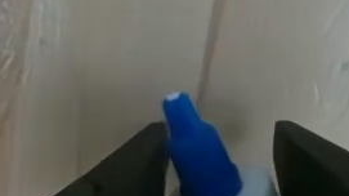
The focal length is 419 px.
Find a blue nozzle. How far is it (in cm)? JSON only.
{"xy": [195, 155], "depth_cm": 9.0}
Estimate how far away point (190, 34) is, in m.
0.10
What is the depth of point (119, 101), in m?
0.10
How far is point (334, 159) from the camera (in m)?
0.08
